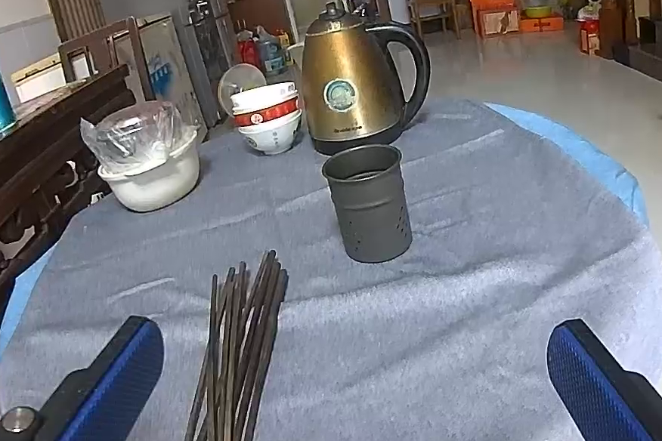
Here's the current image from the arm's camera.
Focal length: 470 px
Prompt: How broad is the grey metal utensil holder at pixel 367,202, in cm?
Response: About 7.1 centimeters

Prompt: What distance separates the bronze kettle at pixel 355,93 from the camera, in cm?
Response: About 69.0 centimeters

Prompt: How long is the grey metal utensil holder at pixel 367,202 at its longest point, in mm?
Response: About 125 millimeters

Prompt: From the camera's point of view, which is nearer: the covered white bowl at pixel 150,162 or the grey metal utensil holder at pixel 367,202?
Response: The grey metal utensil holder

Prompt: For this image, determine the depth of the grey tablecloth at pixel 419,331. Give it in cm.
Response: About 37.5 centimeters

